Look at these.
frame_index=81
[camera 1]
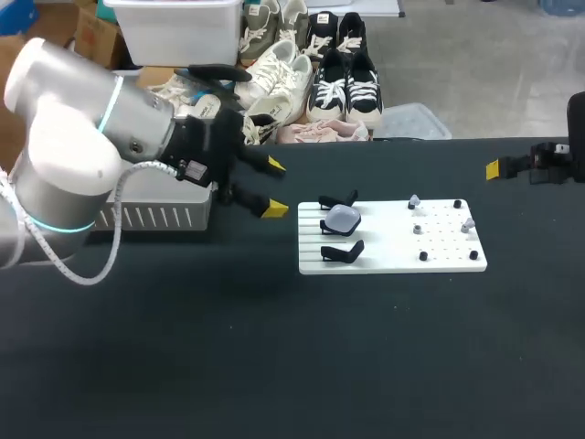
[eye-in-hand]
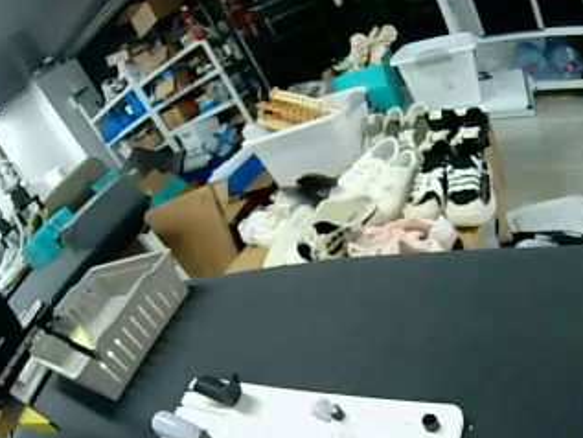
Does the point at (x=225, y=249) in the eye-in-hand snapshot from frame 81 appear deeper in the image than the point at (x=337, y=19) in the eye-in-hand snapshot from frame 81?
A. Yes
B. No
B
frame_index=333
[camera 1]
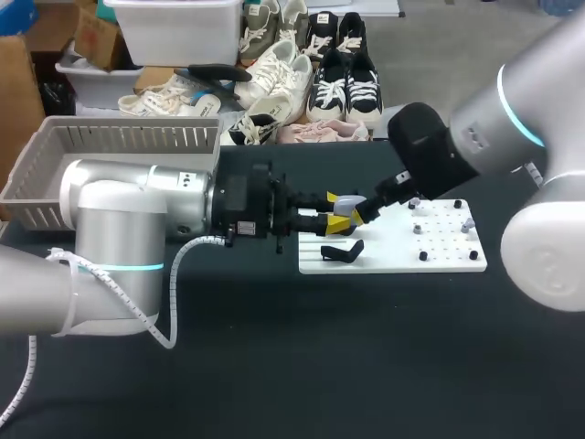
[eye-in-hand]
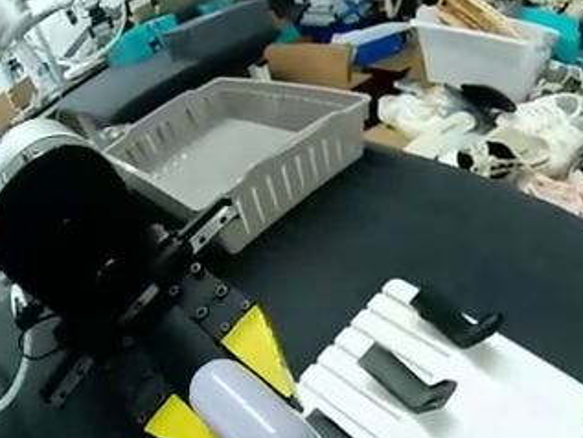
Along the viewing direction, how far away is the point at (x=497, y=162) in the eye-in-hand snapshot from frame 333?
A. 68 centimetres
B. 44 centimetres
A
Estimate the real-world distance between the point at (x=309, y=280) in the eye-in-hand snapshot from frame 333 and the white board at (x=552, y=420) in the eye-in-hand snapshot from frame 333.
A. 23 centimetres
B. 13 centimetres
A
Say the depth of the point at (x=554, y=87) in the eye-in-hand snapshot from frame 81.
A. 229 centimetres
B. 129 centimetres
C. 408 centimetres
A
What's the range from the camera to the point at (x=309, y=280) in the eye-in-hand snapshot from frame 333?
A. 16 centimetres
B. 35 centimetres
B
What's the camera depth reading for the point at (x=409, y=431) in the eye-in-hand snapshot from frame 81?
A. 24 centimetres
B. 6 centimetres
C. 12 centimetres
A
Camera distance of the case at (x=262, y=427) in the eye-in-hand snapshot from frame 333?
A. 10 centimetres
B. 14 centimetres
A
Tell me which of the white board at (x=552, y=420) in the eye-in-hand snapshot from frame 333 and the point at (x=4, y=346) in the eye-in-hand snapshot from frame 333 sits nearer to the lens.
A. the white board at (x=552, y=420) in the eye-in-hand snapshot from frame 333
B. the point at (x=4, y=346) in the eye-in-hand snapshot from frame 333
A
